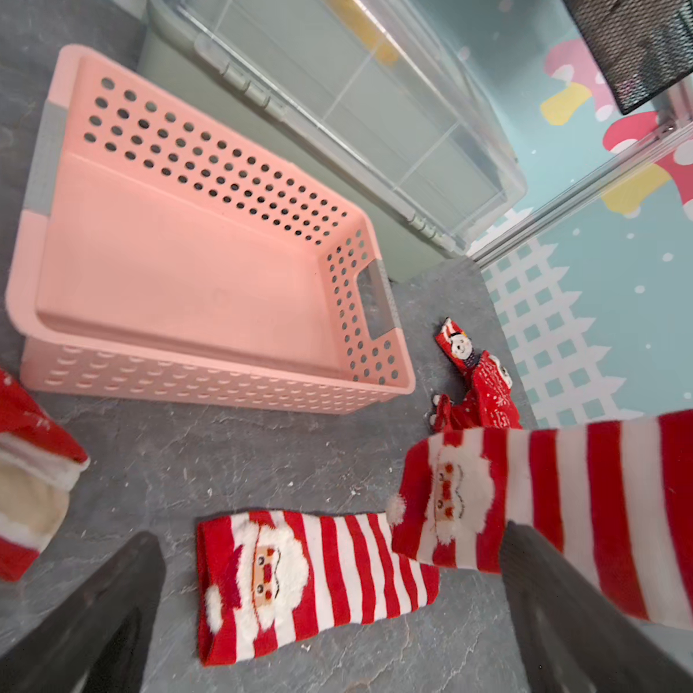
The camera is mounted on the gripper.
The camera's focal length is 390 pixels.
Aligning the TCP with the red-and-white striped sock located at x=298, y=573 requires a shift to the left.
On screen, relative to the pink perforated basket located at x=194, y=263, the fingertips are lower.
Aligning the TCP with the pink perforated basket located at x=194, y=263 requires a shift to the left.
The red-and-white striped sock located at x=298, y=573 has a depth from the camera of 28.2 centimetres.
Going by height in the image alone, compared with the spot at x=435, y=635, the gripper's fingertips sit higher.
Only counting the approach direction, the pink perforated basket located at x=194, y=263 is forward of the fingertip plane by 27.3 centimetres.
